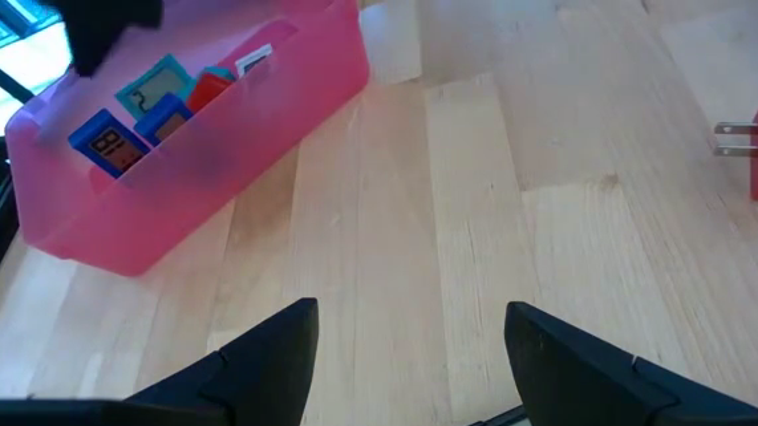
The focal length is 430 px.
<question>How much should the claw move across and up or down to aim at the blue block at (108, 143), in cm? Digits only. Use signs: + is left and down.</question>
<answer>+20.2, -1.7</answer>
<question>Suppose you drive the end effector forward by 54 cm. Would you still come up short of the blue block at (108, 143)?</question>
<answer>no</answer>
